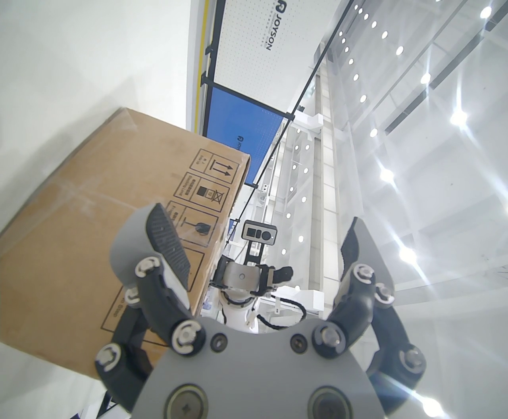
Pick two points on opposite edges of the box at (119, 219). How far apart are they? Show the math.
Actual size ≈ 23.2 cm
Edge pixels: (63, 366), (158, 120)
Size in the image = sqrt((158 - 63)^2 + (366 - 120)^2) = 264 px
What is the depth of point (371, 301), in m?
0.072
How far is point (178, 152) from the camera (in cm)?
21.0
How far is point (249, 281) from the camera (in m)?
0.299
